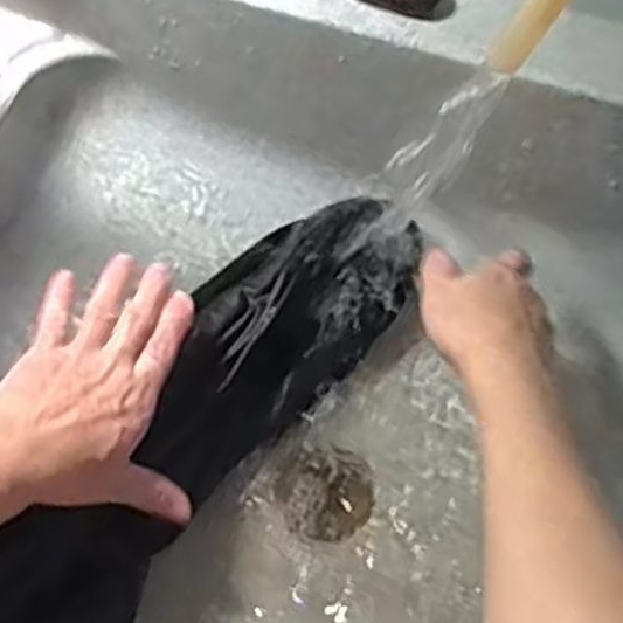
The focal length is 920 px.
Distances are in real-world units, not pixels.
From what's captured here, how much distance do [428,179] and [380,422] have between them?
17.6 cm

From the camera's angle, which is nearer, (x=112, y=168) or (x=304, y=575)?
(x=304, y=575)

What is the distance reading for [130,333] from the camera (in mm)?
532

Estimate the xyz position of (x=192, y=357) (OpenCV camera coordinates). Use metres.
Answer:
(-0.078, 0.029, 0.592)

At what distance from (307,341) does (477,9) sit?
9.47 inches

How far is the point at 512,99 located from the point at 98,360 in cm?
30.0

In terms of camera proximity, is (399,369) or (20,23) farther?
(399,369)

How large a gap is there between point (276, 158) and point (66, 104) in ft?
0.523

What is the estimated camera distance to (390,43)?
0.564m

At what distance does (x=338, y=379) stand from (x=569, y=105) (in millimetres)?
232

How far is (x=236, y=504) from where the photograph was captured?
610 mm

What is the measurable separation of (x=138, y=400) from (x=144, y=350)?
0.121 ft

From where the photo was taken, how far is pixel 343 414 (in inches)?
25.40

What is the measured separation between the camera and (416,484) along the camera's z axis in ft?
2.100

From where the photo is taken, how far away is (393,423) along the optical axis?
0.658 metres

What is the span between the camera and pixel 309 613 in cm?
58.5

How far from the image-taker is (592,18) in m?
0.588

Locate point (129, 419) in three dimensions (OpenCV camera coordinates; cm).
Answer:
(-10.2, 5.9, 50.5)

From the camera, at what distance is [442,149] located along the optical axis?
0.562m

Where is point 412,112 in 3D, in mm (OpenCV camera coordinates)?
(64, -131, 607)
